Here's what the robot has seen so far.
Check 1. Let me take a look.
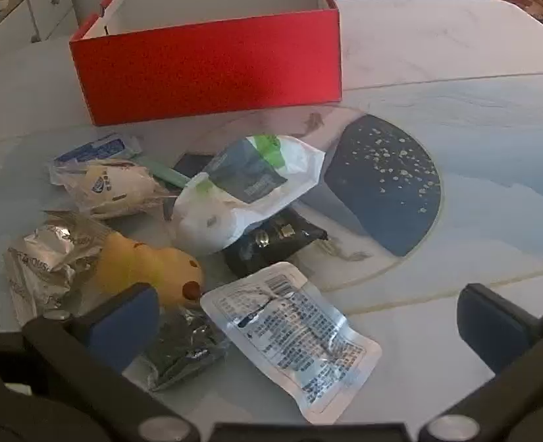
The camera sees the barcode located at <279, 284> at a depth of 32.4 cm.
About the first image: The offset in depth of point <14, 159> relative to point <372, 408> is 23.0 cm.
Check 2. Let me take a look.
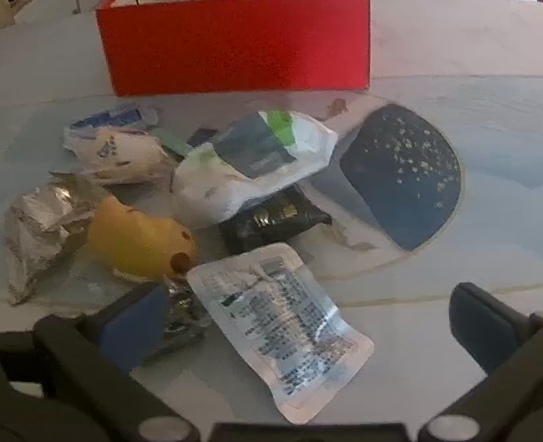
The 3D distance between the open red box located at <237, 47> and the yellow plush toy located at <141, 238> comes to 25.0 cm.
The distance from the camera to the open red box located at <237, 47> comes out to 46.6 cm.
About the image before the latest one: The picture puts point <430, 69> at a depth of 55.3 cm.
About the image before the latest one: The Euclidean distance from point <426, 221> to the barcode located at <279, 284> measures 13.7 cm.
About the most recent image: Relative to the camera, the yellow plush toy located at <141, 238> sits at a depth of 30.2 cm.
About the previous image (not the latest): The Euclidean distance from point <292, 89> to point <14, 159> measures 32.6 cm.
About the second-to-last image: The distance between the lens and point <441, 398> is 27.3 cm.
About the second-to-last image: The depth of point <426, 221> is 37.9 cm.
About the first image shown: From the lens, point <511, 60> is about 55.8 cm away.
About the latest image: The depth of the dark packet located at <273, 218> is 32.7 cm.
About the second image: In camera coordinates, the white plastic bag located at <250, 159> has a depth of 34.4 cm.
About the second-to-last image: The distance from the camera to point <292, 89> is 50.3 cm.
